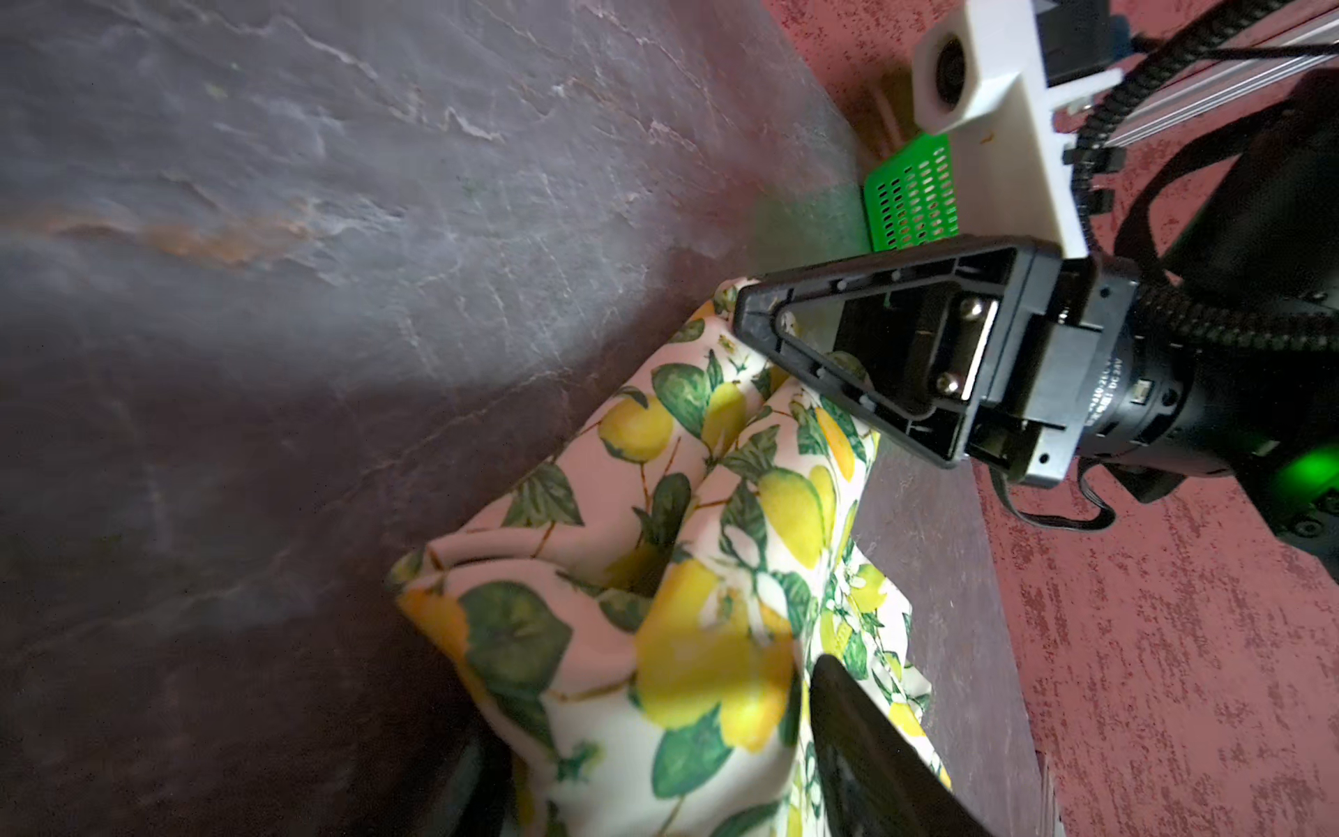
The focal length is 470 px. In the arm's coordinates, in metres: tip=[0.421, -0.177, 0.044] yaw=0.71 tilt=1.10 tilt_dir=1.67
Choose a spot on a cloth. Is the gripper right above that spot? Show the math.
Cloth: at (607, 681)
Spot straight below the gripper: (660, 687)
Gap right in the image ≈ -0.026 m
Gap up in the image ≈ 0.005 m
Image right, in the arm's axes = (cos(yaw), sin(yaw)) = (cos(0.71), sin(0.71)) = (0.758, 0.652)
Image up, in the arm's axes = (-sin(yaw), cos(yaw)) = (-0.652, 0.758)
Move = gap right · image right + gap up · image up = -0.026 · (0.758, 0.652) + 0.005 · (-0.652, 0.758) = (-0.023, -0.013) m
New position = tip + move = (0.421, -0.177) + (-0.023, -0.013) = (0.398, -0.190) m
Length of the move = √((-0.023)² + (-0.013)²) = 0.026 m
Lined up (within 0.02 m)? 0.026 ≥ 0.02, so no
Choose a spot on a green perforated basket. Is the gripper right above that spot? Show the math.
Green perforated basket: at (909, 187)
Spot straight below the gripper: (660, 687)
Gap right in the image ≈ 0.297 m
Gap up in the image ≈ 0.325 m
Image right, in the arm's axes = (cos(yaw), sin(yaw)) = (cos(0.71), sin(0.71)) = (0.758, 0.652)
Image up, in the arm's axes = (-sin(yaw), cos(yaw)) = (-0.652, 0.758)
Move = gap right · image right + gap up · image up = 0.297 · (0.758, 0.652) + 0.325 · (-0.652, 0.758) = (0.013, 0.440) m
New position = tip + move = (0.421, -0.177) + (0.013, 0.440) = (0.434, 0.263) m
Length of the move = √(0.013² + 0.440²) = 0.440 m
Lined up (within 0.02 m)? 0.440 ≥ 0.02, so no
